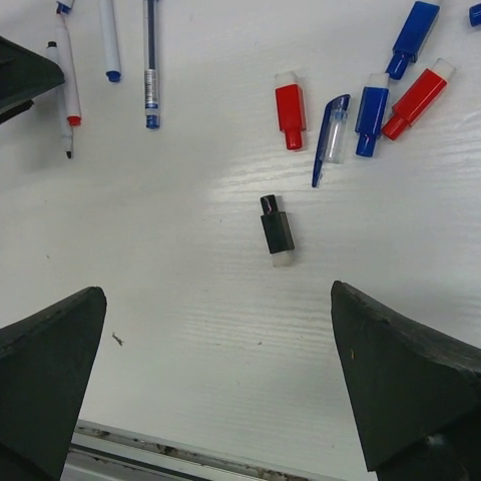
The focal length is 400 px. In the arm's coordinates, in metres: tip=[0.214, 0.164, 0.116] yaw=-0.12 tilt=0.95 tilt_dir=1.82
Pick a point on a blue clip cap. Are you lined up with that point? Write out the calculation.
Blue clip cap: at (476, 19)
Spot straight below the gripper: (294, 273)
Gap right in the picture ≈ 0.091 m
Gap up in the picture ≈ 0.120 m
Picture right, in the arm's axes = (cos(yaw), sin(yaw)) = (cos(-0.12), sin(-0.12)) = (0.993, -0.120)
Picture up, in the arm's axes = (-sin(yaw), cos(yaw)) = (0.120, 0.993)
Move = gap right × picture right + gap up × picture up = 0.091 × (0.993, -0.120) + 0.120 × (0.120, 0.993) = (0.105, 0.108) m
Target = tip + move = (0.214, 0.164) + (0.105, 0.108) = (0.319, 0.272) m
Length of the move = √(0.105² + 0.108²) = 0.151 m
Lined up (within 0.02 m)? 0.151 ≥ 0.02, so no
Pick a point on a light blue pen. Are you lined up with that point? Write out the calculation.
Light blue pen: at (151, 77)
Spot straight below the gripper: (294, 273)
Gap right in the picture ≈ -0.090 m
Gap up in the picture ≈ 0.127 m
Picture right, in the arm's axes = (cos(yaw), sin(yaw)) = (cos(-0.12), sin(-0.12)) = (0.993, -0.120)
Picture up, in the arm's axes = (-sin(yaw), cos(yaw)) = (0.120, 0.993)
Move = gap right × picture right + gap up × picture up = -0.090 × (0.993, -0.120) + 0.127 × (0.120, 0.993) = (-0.074, 0.137) m
Target = tip + move = (0.214, 0.164) + (-0.074, 0.137) = (0.140, 0.301) m
Length of the move = √((-0.074)² + 0.137²) = 0.156 m
Lined up (within 0.02 m)? 0.156 ≥ 0.02, so no
